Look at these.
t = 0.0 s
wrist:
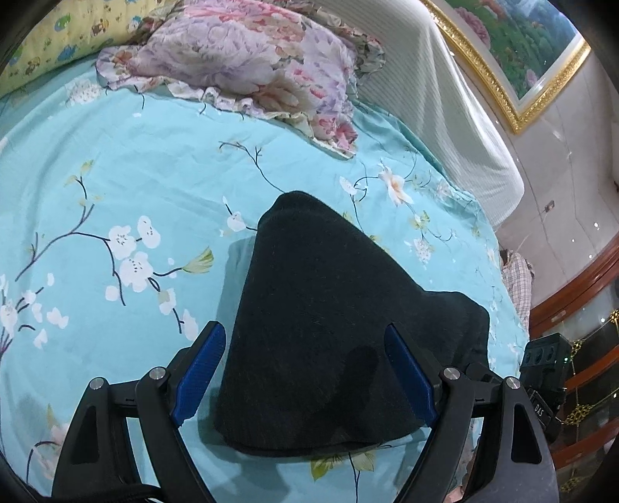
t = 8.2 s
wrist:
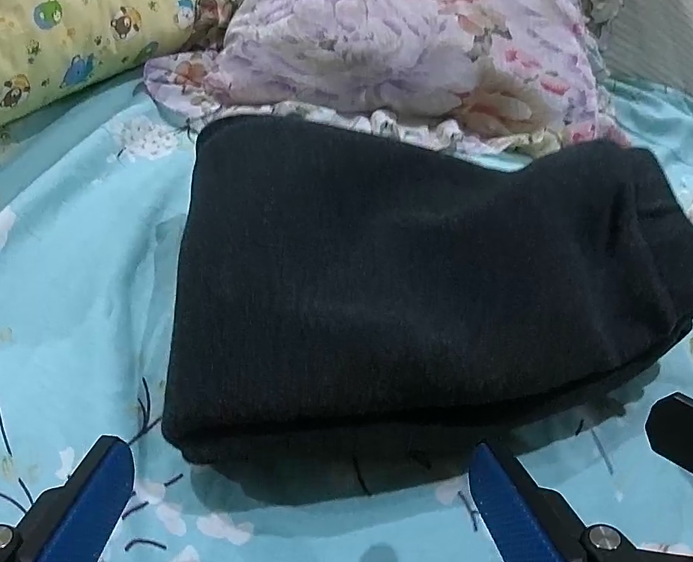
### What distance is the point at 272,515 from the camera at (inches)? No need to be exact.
Approximately 5 inches.

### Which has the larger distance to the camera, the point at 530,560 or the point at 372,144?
The point at 372,144 is the more distant one.

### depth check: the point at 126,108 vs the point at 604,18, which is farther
That's the point at 604,18.

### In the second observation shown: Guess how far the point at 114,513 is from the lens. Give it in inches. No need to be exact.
The point at 114,513 sits about 3 inches away.

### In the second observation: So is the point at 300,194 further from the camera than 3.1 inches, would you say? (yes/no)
Yes

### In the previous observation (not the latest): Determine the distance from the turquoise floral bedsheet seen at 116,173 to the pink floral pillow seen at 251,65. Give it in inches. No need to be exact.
It's about 10 inches.

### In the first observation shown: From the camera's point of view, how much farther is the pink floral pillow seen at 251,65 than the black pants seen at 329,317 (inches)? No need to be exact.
5 inches.

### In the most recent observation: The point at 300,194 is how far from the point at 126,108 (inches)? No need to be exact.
Estimated: 9 inches.

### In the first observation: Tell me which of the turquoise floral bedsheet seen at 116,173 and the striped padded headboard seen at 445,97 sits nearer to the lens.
The turquoise floral bedsheet, by the look of it.

